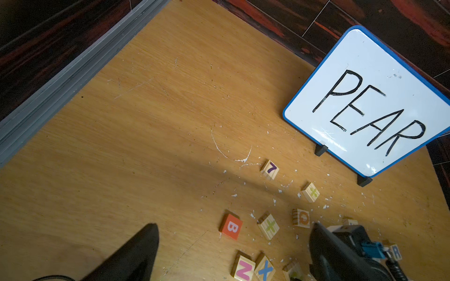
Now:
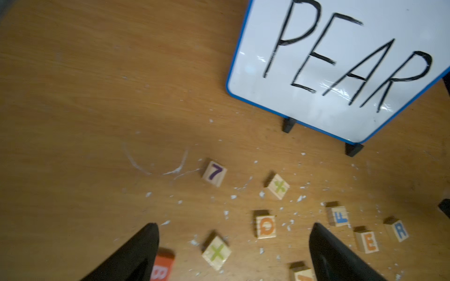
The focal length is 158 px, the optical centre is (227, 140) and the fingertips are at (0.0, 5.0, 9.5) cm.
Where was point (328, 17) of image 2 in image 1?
[365, 86]
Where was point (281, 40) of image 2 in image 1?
[332, 91]
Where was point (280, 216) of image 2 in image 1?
[311, 215]
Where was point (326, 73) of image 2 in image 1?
[356, 120]
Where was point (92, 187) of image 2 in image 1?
[189, 155]
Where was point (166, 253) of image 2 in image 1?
[236, 216]
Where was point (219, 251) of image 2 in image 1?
[272, 225]
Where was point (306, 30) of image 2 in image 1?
[349, 90]
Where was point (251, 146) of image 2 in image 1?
[293, 158]
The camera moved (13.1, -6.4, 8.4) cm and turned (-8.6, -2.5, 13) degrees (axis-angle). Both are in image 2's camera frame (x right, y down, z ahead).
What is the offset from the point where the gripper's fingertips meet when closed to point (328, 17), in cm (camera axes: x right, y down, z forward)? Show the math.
Same point in image 1: (365, 86)
Lens distortion: small
With the camera's turn undone = (365, 86) rotated by (8.6, 2.5, -13) degrees = (369, 20)
Parallax in x = 369 - 328 = 41 px
Pixels from centre = 369 - 227 = 142 px
Depth = (focal length * move right - pixels from centre * move ahead) / parallax = (158 * 13.1 - 142 * 8.4) / 41 = (2069.8 - 1192.8) / 41 = 877 / 41 = 21.4 cm
Right of the camera ≈ 13.6 cm
Down from the camera ≈ -15.7 cm
From the fingertips = (right, down, depth) - fingertips = (13.6, -15.7, 21.4) - (0.0, 5.0, 9.5) = (13.6, -20.7, 11.9) cm
Would closing now pinch that exact spot? no
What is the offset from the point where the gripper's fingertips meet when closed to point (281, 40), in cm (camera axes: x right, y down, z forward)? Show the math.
Same point in image 1: (332, 91)
Lens distortion: small
With the camera's turn undone = (332, 91) rotated by (8.6, 2.5, -13) degrees = (332, 35)
Parallax in x = 332 - 281 = 51 px
Pixels from centre = 332 - 227 = 105 px
Depth = (focal length * move right - pixels from centre * move ahead) / parallax = (158 * 13.1 - 105 * 8.4) / 51 = (2069.8 - 882) / 51 = 1187.8 / 51 = 23.3 cm
Right of the camera ≈ 7.9 cm
Down from the camera ≈ -13.9 cm
From the fingertips = (right, down, depth) - fingertips = (7.9, -13.9, 23.3) - (0.0, 5.0, 9.5) = (7.9, -18.9, 13.8) cm
Would closing now pinch that exact spot? no
